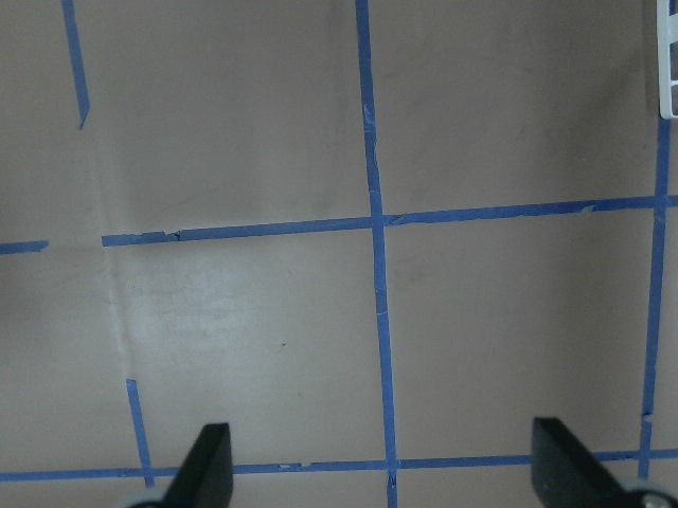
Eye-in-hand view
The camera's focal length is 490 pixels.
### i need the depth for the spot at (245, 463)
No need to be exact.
The spot at (245, 463) sits about 49 cm away.

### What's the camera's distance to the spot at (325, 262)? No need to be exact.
About 44 cm.

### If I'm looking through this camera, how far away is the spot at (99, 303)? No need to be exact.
46 cm from the camera.

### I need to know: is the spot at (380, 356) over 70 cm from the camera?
No

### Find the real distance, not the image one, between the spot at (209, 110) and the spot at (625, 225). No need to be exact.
Estimated: 37 cm.

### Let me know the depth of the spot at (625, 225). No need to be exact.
Looks like 42 cm.

